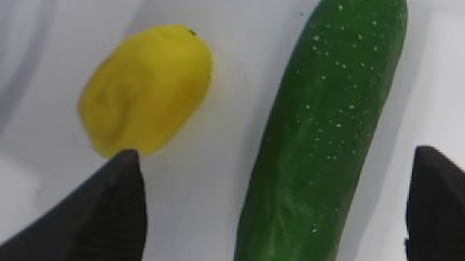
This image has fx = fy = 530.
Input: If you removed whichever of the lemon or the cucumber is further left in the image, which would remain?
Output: the cucumber
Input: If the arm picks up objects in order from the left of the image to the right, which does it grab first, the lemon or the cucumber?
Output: the lemon
